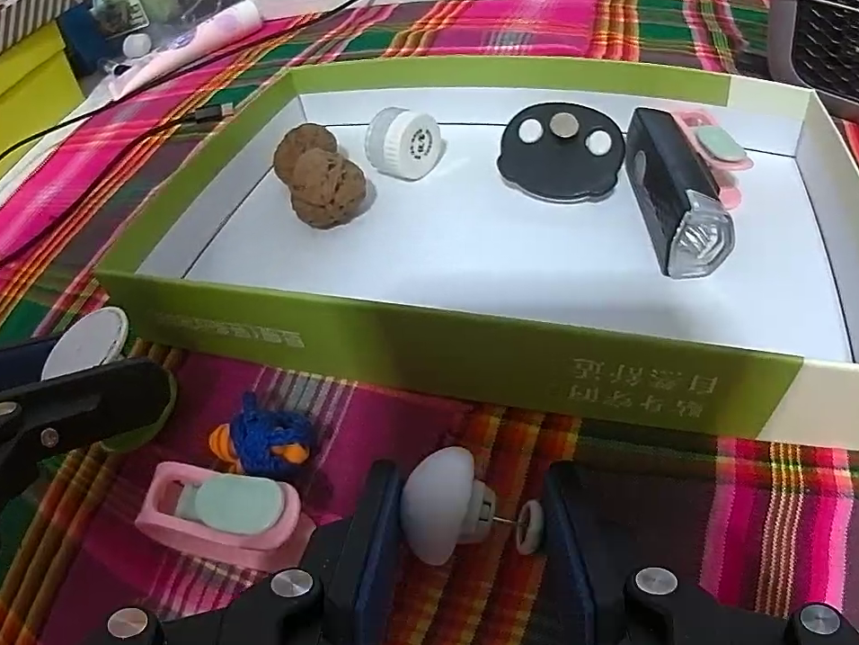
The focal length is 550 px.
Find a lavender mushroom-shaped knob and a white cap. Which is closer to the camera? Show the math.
Lavender mushroom-shaped knob: at (439, 514), depth ≈ 10.6 cm
White cap: at (403, 142), depth ≈ 20.0 cm
Comparison: 10.6 < 20.0
Closer to the camera: lavender mushroom-shaped knob
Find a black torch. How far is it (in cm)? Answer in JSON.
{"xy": [677, 203], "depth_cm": 15.2}
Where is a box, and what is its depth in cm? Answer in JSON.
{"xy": [381, 329], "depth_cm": 13.1}
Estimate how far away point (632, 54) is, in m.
0.283
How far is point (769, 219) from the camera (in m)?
0.180
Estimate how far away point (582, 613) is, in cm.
7.4
